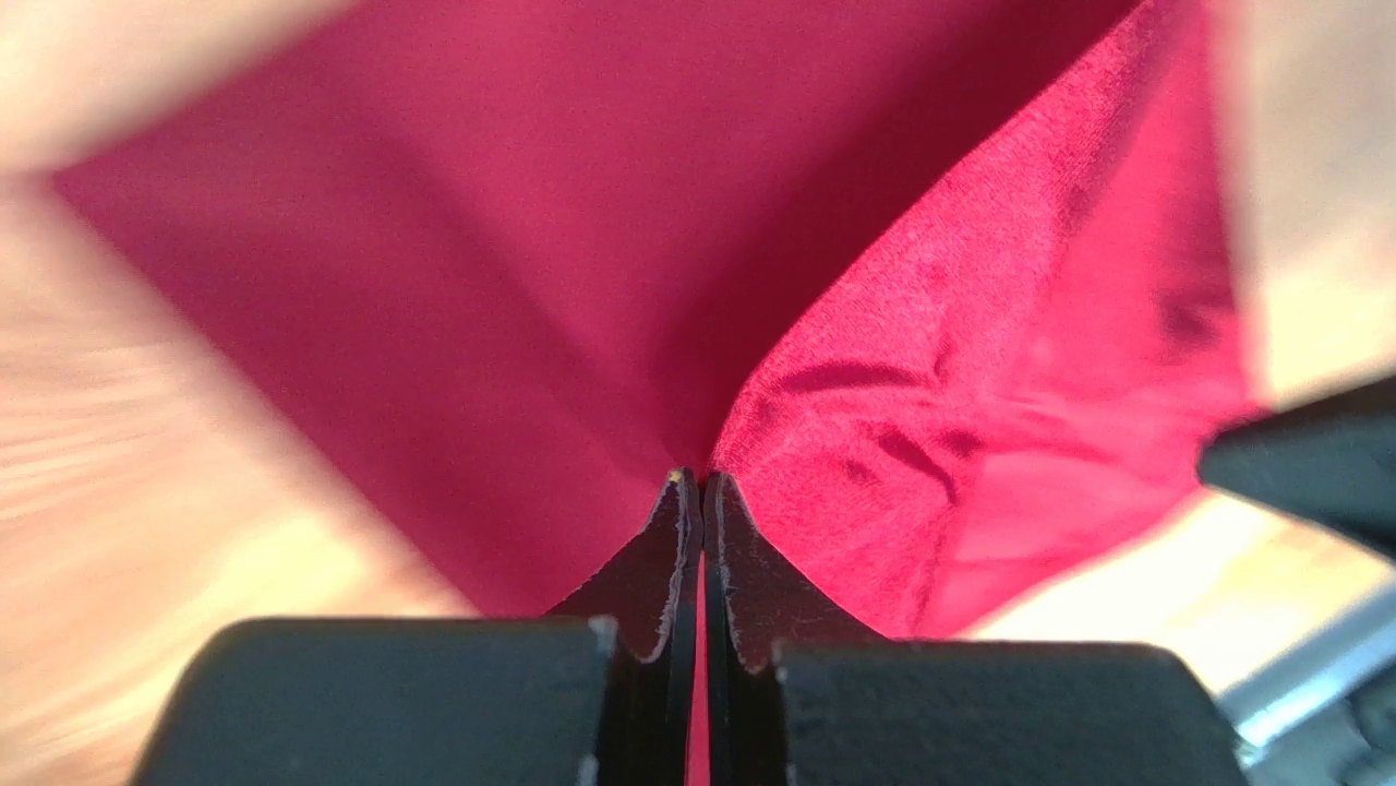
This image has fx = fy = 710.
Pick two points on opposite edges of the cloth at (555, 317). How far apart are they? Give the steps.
Actual span ≈ 27.6 cm
Edges: (188, 317), (1235, 317)
Span in pixels = 1235 - 188 = 1047 px
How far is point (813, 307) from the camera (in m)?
0.179
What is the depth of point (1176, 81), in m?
0.176
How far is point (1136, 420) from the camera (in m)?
0.220
